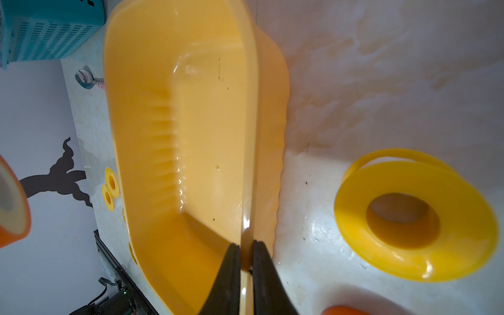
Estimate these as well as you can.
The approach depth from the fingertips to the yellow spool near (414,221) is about 1.2 centimetres.
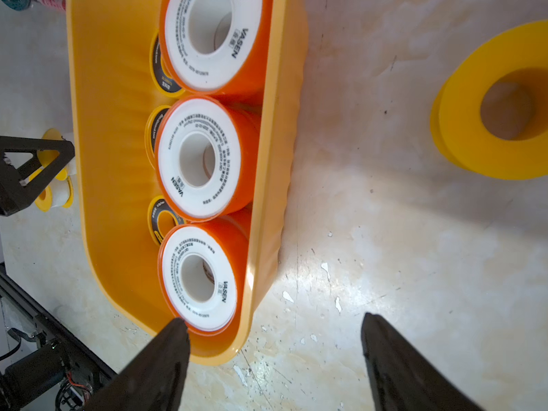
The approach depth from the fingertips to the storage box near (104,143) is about 12.5 centimetres.
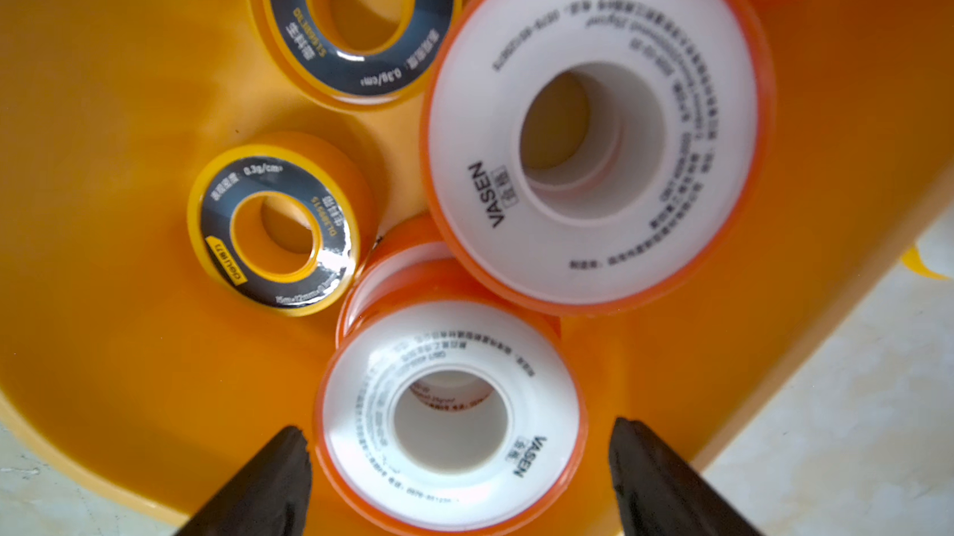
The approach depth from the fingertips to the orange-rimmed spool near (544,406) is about 1.0 centimetres.
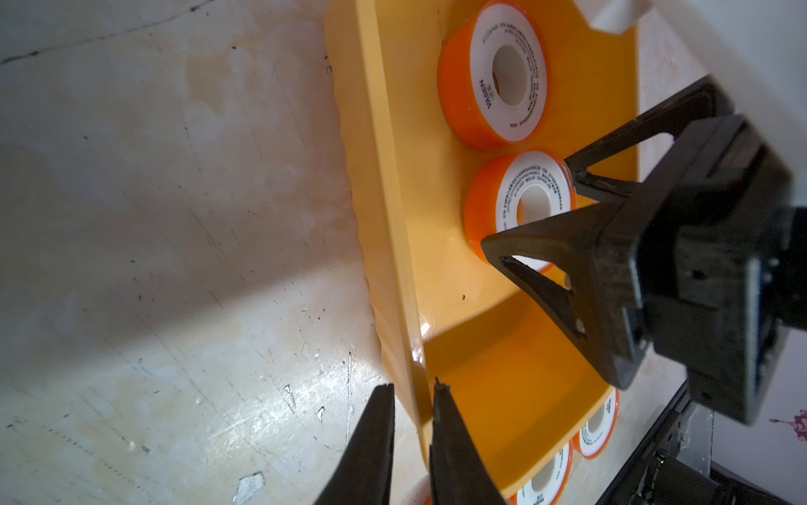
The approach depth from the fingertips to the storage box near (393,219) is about 1.4 centimetres.
